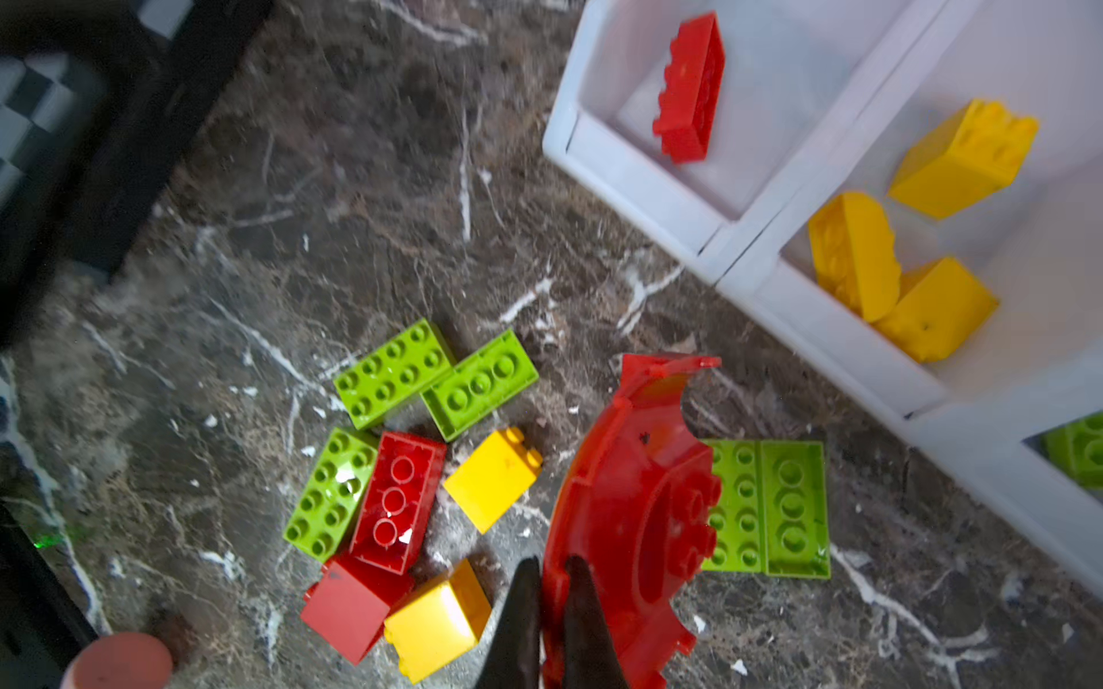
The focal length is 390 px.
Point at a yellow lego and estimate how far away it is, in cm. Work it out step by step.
Location: (967, 159)
Edge pixels: (939, 126), (990, 194)
Span in pixels = √((990 - 939)² + (194 - 126)²) = 85 px
Real span ≈ 4.1 cm
Distance = focal length × real span / span in pixels = 390 × 4.1 / 85 = 18.8 cm
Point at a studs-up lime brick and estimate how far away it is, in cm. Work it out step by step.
Location: (411, 362)
Edge pixels: (345, 407), (444, 341)
Span in pixels = √((444 - 345)² + (407 - 341)²) = 119 px
Real span ≈ 6.5 cm
Distance = focal length × real span / span in pixels = 390 × 6.5 / 119 = 21.3 cm
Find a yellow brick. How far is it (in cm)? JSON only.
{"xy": [852, 235], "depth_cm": 19.4}
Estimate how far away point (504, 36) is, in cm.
26.2
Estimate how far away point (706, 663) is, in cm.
20.9
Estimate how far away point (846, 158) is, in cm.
15.3
